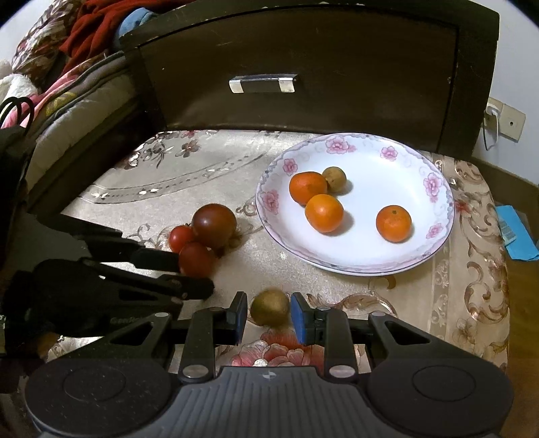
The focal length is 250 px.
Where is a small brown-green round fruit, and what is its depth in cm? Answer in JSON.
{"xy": [336, 178], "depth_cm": 22.7}
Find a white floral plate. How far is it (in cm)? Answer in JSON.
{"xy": [386, 172], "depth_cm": 24.2}
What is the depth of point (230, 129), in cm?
36.9
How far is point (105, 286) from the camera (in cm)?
10.6
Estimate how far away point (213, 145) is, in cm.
35.2
